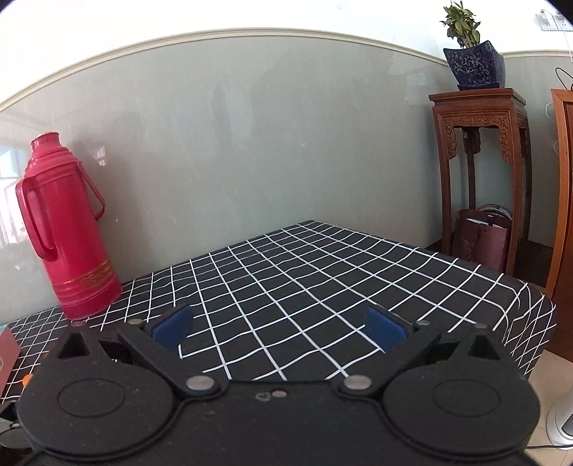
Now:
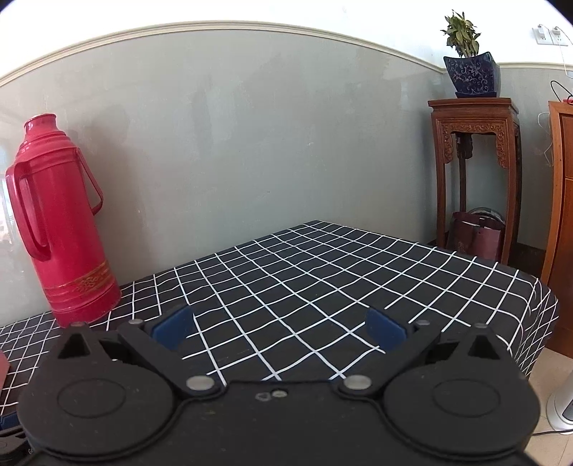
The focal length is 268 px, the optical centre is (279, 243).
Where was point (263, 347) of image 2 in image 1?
[223, 340]
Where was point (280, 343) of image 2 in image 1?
[239, 337]
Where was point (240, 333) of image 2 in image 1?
[209, 327]
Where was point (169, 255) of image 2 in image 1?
[168, 252]
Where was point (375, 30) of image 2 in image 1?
[373, 25]
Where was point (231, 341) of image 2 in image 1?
[200, 333]
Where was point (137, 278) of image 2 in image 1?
[138, 276]
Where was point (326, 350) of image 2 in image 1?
[275, 347]
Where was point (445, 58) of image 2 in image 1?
[444, 50]
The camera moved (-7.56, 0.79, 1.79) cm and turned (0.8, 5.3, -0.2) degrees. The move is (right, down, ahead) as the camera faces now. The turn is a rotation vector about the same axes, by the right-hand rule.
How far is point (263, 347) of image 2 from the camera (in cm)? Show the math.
Match in image 1: (223, 340)
Lens distortion: too large to triangulate
Depth: about 26.8 cm
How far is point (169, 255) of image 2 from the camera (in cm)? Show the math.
Match in image 1: (168, 252)
Lens distortion: too large to triangulate
Depth: about 53.5 cm
